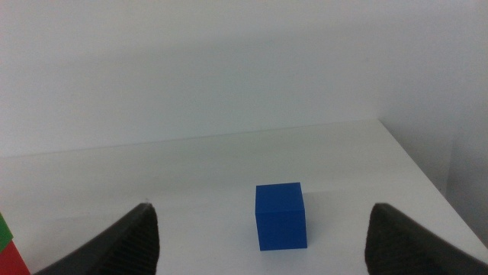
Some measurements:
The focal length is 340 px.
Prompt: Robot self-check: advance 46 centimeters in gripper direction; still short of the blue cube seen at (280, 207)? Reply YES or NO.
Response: NO

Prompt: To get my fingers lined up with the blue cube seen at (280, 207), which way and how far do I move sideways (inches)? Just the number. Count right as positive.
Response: 1.1

